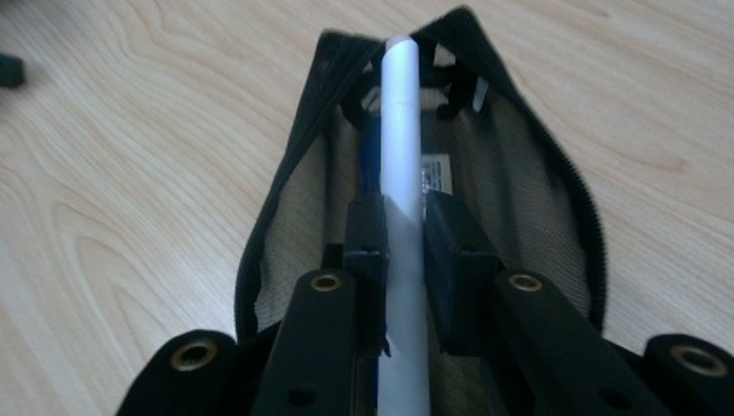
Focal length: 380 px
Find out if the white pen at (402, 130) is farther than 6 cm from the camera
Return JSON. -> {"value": true}
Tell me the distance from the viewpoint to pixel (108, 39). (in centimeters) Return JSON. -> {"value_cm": 24.9}
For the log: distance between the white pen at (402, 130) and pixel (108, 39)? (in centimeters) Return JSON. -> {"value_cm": 24.1}
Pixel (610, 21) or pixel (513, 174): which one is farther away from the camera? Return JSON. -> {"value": "pixel (610, 21)"}
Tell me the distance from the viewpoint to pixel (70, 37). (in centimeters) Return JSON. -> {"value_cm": 25.4}
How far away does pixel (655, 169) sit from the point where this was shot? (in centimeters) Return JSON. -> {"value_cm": 17.3}
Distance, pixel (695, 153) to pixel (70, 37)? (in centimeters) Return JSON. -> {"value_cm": 37.5}
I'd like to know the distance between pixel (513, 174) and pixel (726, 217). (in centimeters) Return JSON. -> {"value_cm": 9.1}
